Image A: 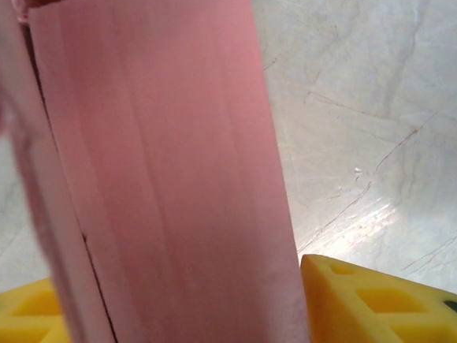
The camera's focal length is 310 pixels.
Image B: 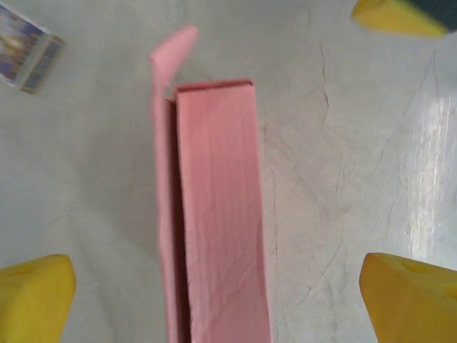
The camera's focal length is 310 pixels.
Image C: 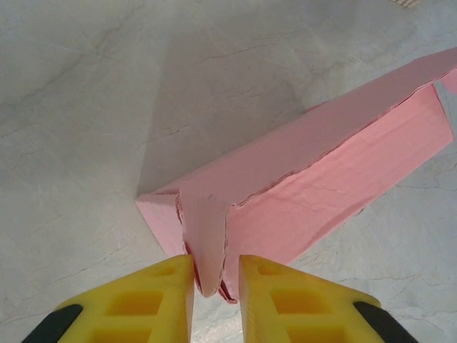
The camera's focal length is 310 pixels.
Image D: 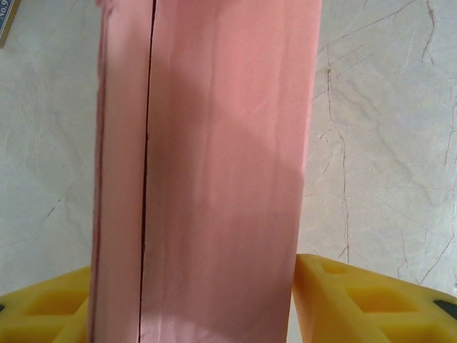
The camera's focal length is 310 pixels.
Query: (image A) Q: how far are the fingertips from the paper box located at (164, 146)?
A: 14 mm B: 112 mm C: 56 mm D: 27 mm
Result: C
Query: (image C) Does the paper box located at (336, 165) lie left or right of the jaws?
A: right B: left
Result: A
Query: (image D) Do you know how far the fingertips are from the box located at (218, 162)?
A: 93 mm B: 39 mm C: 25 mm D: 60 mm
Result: B
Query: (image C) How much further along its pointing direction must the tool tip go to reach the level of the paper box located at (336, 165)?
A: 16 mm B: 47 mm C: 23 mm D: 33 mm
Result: B
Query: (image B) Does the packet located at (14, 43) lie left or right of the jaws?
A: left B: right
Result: A
